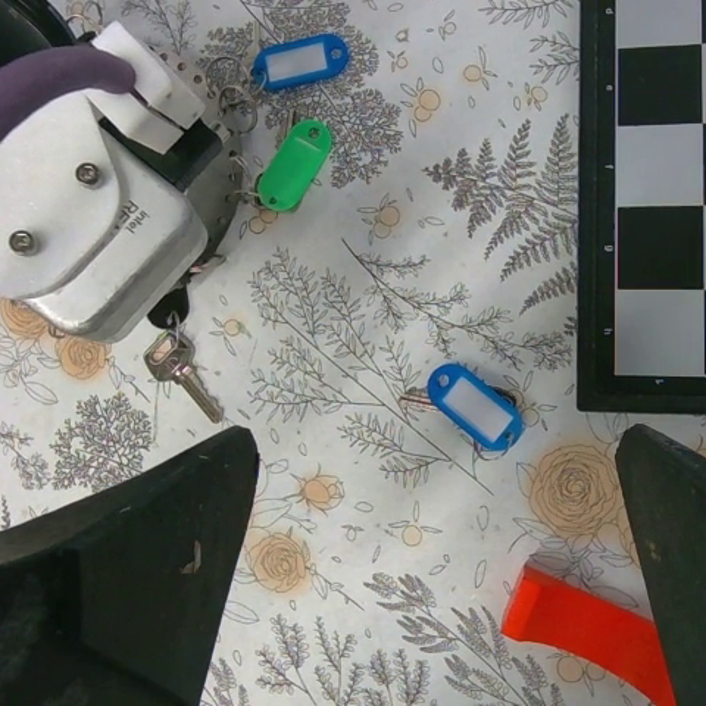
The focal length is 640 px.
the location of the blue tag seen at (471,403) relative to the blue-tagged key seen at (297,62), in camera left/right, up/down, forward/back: 8 cm to the right, 17 cm down and 3 cm back
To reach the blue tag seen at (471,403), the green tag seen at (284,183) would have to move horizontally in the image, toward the right.
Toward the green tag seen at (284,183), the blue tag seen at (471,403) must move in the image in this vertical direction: up.
